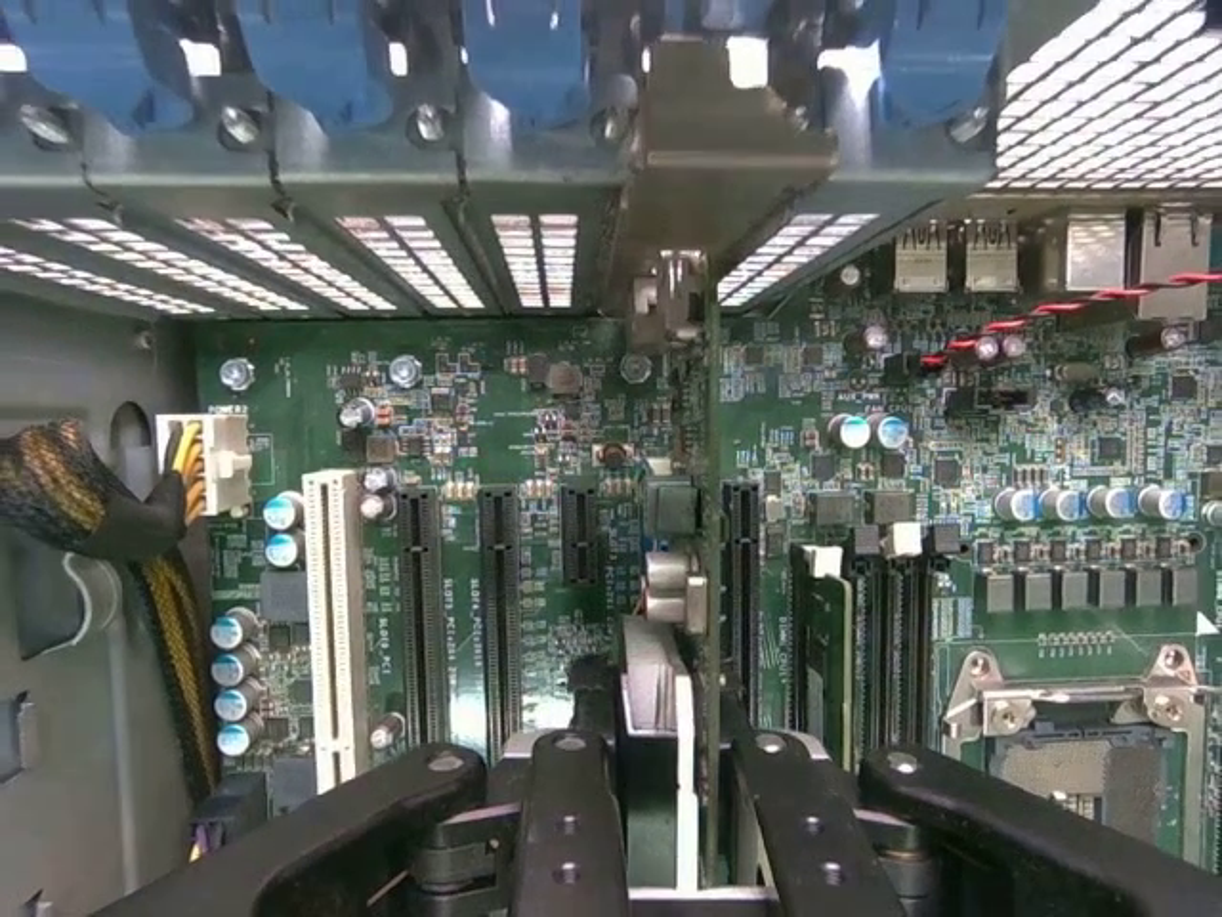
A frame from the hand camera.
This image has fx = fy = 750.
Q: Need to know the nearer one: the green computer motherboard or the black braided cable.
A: The black braided cable
